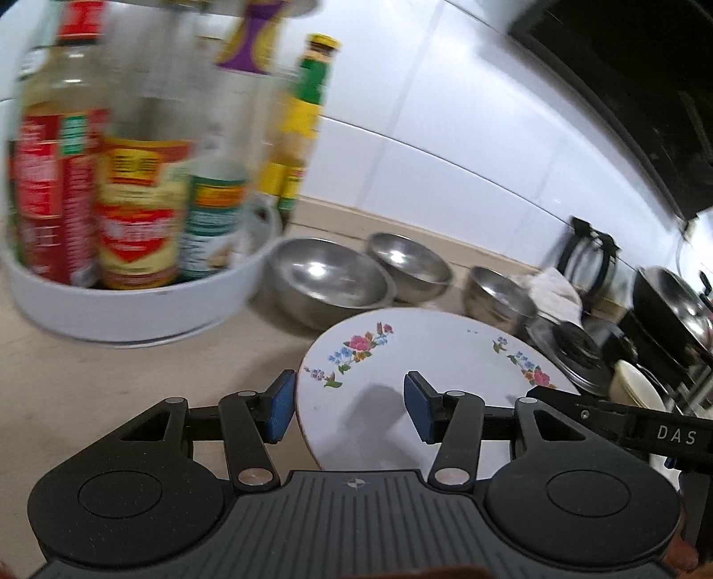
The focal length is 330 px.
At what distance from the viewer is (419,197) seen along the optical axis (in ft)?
1.608

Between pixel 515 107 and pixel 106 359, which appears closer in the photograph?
pixel 106 359

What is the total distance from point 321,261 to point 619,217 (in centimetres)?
76.7

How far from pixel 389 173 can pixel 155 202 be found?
0.369 m

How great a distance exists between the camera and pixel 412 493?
5.6 cm

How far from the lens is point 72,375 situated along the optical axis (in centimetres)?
14.9

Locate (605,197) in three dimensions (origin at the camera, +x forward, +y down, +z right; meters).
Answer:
(0.572, -0.232, 0.565)

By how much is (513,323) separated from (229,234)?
0.306 meters

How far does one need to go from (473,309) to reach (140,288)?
0.325 m

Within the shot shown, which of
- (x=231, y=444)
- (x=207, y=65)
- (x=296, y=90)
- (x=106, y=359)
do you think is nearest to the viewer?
(x=231, y=444)

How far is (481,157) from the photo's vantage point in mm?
472

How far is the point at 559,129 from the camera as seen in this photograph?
46.4 centimetres

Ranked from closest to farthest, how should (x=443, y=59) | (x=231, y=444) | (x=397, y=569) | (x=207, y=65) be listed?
(x=397, y=569) → (x=231, y=444) → (x=207, y=65) → (x=443, y=59)

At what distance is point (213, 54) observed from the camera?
5.46 inches

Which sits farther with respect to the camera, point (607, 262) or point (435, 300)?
point (607, 262)

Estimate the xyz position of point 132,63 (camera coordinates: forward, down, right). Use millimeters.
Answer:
(111, -120, -111)

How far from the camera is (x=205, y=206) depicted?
7.68 inches

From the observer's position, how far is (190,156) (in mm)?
158

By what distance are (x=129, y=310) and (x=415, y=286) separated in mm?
261

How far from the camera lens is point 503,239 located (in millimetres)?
572

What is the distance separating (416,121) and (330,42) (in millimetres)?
178

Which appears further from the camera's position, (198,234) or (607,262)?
(607,262)

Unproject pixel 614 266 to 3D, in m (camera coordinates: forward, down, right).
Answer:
(0.590, -0.077, 0.588)
